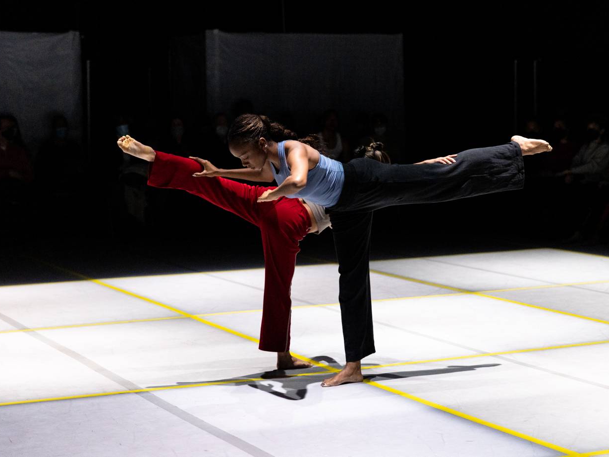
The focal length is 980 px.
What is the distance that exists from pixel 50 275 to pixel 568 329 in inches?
177

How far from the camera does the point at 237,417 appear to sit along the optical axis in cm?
426

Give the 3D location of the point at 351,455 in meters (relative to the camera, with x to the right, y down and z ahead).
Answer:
(0.18, 0.86, 3.71)

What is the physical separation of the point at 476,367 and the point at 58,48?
8.09 metres

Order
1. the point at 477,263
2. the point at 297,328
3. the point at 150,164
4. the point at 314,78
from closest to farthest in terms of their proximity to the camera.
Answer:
the point at 150,164, the point at 297,328, the point at 477,263, the point at 314,78

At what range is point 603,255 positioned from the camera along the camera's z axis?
9.42m

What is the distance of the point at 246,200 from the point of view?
4928 millimetres

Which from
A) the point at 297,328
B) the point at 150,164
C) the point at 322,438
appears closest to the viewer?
the point at 322,438

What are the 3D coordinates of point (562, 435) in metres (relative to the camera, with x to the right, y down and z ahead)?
(1.03, 0.83, 3.92)

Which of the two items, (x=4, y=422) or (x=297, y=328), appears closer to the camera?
(x=4, y=422)

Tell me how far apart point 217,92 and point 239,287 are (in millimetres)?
4649

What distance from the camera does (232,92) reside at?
39.1ft

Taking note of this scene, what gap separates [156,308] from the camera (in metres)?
6.86

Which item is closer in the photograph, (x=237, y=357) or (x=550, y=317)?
(x=237, y=357)

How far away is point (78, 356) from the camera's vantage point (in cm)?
541

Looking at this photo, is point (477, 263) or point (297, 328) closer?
point (297, 328)

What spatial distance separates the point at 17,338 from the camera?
5860 millimetres

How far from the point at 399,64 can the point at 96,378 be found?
8.60 metres

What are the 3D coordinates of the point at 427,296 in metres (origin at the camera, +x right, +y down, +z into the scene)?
(0.91, 0.50, 7.20)

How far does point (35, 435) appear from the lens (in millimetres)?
3987

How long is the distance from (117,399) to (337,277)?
151 inches

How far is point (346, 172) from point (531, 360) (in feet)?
5.05

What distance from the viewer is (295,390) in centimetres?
469
